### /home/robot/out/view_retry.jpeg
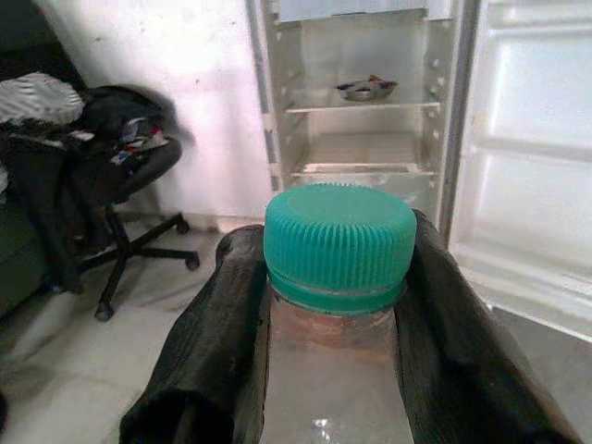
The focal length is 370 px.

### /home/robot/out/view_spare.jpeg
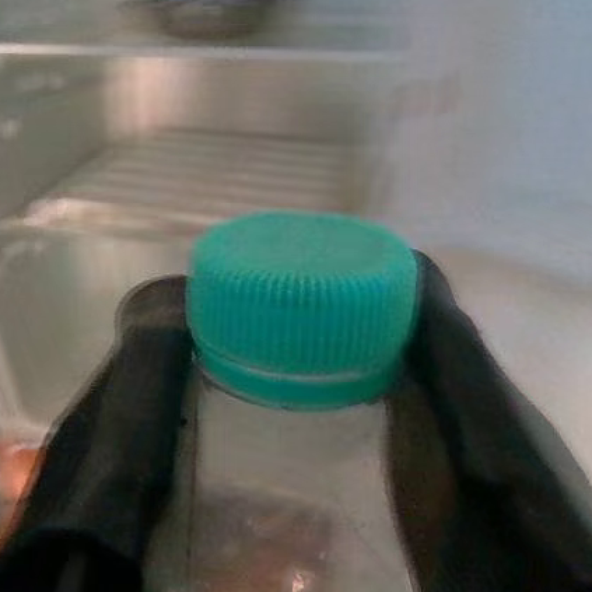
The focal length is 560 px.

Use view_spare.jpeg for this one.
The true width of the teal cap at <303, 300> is 1.2 inches.
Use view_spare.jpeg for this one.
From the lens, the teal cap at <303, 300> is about 2.6 inches away.
